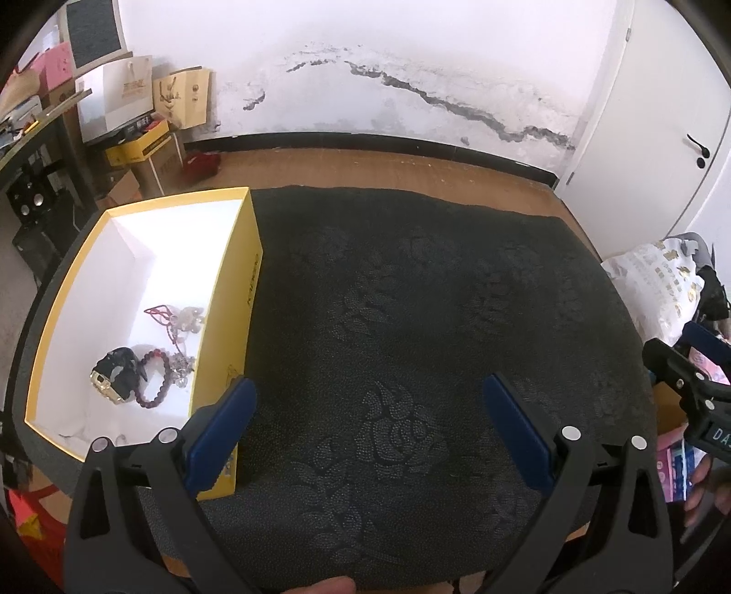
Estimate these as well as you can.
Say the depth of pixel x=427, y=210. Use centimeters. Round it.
Roughly 46 cm from the viewpoint.
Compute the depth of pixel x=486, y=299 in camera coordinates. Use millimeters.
I'd estimate 363 mm.
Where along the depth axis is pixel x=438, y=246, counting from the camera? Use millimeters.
Pixel x=438, y=246 sits about 413 mm away.
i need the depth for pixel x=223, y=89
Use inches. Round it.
Pixel x=223, y=89 sits about 42 in away.
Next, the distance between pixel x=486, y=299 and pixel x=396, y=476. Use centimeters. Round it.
26 cm or so.
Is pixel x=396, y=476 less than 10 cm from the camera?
No.
